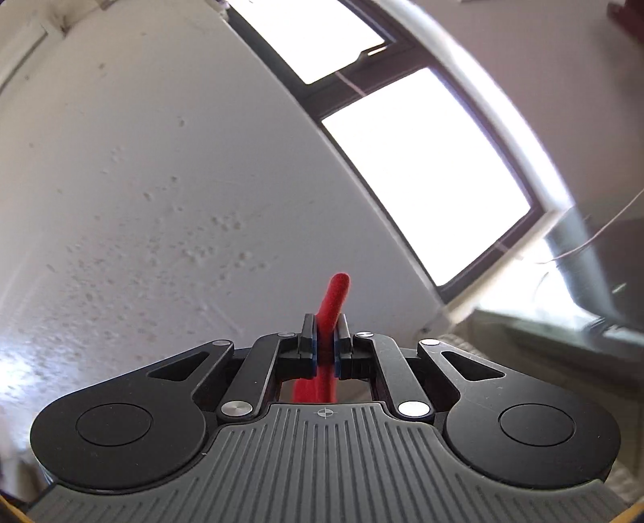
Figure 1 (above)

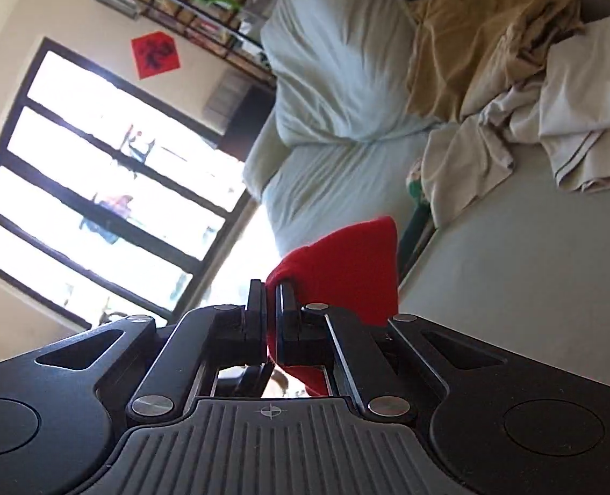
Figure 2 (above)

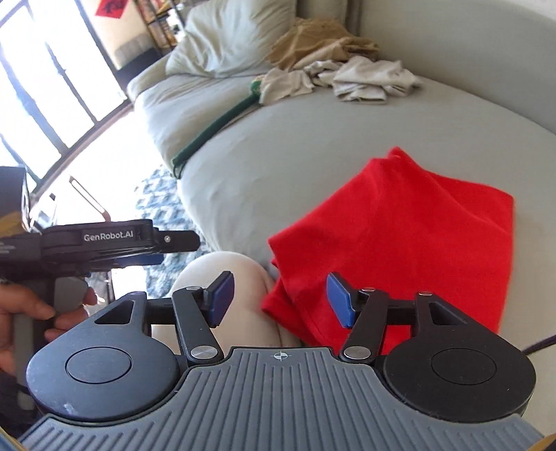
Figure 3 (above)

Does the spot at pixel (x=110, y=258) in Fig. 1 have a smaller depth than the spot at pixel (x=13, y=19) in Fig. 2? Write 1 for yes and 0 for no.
1
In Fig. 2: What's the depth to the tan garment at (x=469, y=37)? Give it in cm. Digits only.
45.3
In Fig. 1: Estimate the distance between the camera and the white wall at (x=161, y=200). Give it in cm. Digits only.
59.1
